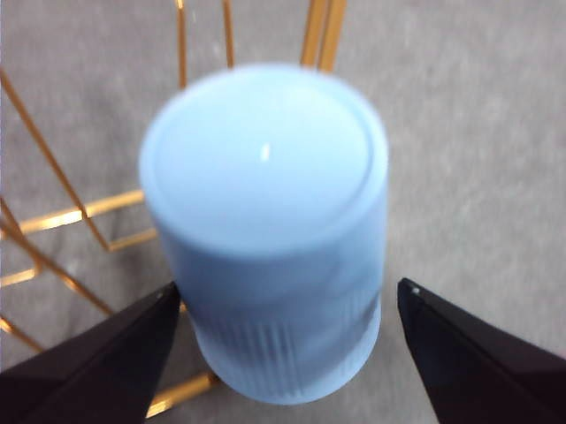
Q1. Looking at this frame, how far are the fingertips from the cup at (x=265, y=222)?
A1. around 55 mm

